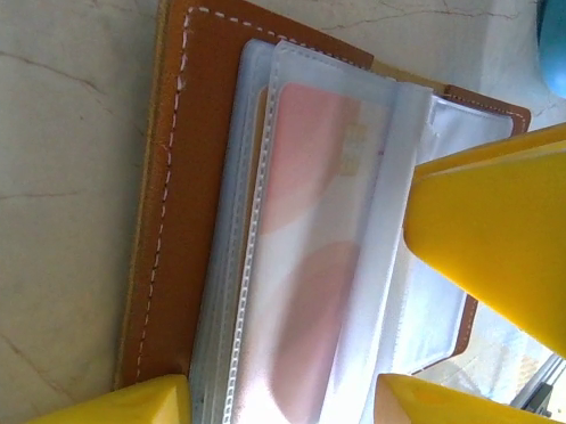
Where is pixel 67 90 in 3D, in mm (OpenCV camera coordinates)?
(-32, -18, 65)

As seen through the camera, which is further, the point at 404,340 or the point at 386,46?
the point at 404,340

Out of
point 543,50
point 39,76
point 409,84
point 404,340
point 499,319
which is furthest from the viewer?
point 499,319

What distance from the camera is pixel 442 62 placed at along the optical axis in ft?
0.476

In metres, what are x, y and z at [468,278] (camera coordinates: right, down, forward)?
(0.033, 0.012, 0.078)

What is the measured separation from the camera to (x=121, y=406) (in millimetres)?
74

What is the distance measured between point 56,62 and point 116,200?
0.075 ft

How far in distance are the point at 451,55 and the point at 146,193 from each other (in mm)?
118

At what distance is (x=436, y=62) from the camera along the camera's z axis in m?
0.143

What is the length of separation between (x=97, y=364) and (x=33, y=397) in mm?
11

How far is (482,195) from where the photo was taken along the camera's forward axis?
0.076 m

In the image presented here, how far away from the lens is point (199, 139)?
0.075m

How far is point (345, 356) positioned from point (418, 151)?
0.186 feet

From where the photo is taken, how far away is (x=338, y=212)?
0.333ft

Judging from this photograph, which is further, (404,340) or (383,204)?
(404,340)

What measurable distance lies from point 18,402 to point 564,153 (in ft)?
0.305

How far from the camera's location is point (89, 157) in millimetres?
70

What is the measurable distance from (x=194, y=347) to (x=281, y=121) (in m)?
0.047

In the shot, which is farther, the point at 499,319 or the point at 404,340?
the point at 499,319

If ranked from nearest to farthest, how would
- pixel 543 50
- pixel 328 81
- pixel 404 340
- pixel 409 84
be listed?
1. pixel 328 81
2. pixel 409 84
3. pixel 404 340
4. pixel 543 50

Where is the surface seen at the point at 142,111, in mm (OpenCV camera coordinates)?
(-23, -17, 75)

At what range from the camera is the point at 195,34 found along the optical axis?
0.070m

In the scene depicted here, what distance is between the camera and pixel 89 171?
0.231 feet
